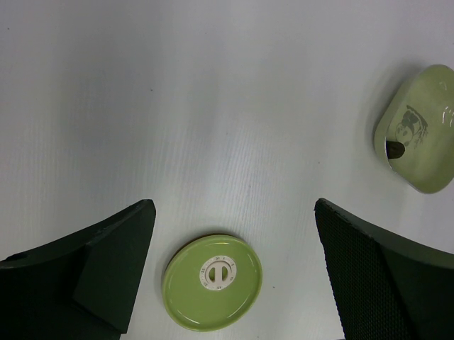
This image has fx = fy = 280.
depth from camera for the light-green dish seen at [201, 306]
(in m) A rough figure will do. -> Around 0.31 metres.
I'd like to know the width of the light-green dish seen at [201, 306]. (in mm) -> Around 115 millimetres.
